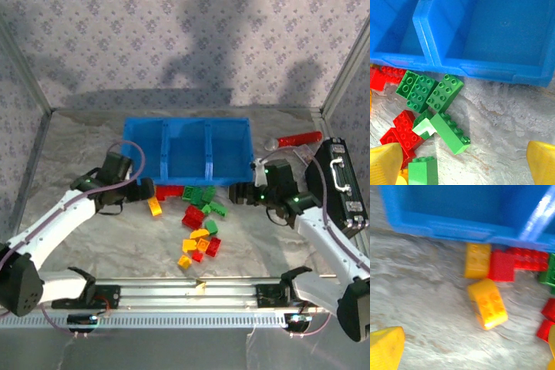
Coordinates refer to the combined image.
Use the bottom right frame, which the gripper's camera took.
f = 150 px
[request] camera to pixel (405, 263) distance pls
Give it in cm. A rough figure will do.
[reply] 21 centimeters
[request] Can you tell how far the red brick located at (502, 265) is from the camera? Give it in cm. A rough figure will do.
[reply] 20 centimeters
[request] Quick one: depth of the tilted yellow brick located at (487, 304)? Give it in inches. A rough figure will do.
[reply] 7 inches
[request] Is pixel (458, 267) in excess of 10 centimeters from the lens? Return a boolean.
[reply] true
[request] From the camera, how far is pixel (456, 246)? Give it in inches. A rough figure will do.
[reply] 9 inches
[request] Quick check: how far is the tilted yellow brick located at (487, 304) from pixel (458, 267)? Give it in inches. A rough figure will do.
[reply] 3 inches
